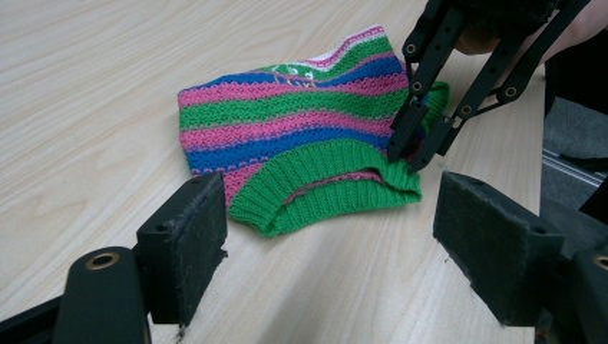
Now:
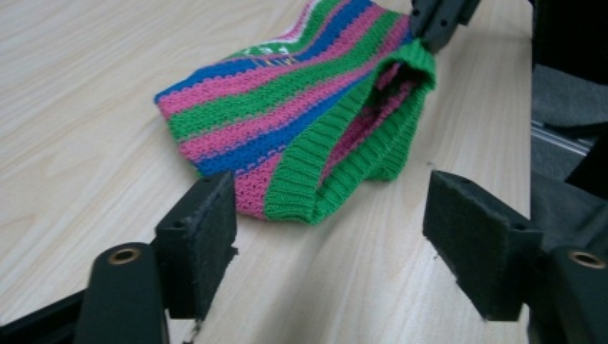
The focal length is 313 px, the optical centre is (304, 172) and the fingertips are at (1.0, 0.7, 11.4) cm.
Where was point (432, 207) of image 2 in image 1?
[443, 208]
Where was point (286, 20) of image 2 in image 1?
[313, 44]
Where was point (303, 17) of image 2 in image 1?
[339, 52]
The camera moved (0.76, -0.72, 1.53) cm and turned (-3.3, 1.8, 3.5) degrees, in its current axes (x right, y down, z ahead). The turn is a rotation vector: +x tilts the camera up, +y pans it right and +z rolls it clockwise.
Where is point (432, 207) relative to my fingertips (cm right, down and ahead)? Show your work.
In image 1: (443, 208)
Lens distortion: small
With the camera's turn undone = (443, 208) rotated by (3.3, -1.8, -3.5) degrees = (432, 181)
Shift in y = 181 - 207 = -26 px
Pixels from centre = 181 - 172 = 9 px
Depth = (focal length × move down - pixels from centre × move ahead) / shift = (313 × (-0.72) - 9 × 1.53) / (-26) = (-225.36 - 13.77) / (-26) = -239.13 / (-26) = 9.2 cm
Right of the camera = (x - centre x) × depth / focal length = (432 - 304) × 9.2 / 313 = 3.8 cm
Down from the camera = (y - centre y) × depth / focal length = (207 - 172) × 9.2 / 313 = 1.0 cm
From the fingertips = (right, down, depth) - fingertips = (3.8, 1.0, 9.2) - (1.0, 0.7, 11.4) = (2.8, 0.3, -2.2) cm
Would closing now pinch that exact spot? maybe
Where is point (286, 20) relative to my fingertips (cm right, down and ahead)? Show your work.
In image 1: (313, 44)
Lens distortion: small
With the camera's turn undone = (313, 44) rotated by (3.3, -1.8, -3.5) degrees = (295, 22)
Shift in x = 295 - 286 = 9 px, too small to triangulate
Depth ≈ 27.4 cm
Right of the camera = (x - centre x) × depth / focal length = (286 - 304) × 27.4 / 313 = -1.6 cm
Down from the camera = (y - centre y) × depth / focal length = (20 - 172) × 27.4 / 313 = -13.3 cm
From the fingertips = (right, down, depth) - fingertips = (-1.6, -13.3, 27.4) - (1.0, 0.7, 11.4) = (-2.6, -14.0, 16.0) cm
Would closing now pinch that exact spot? no
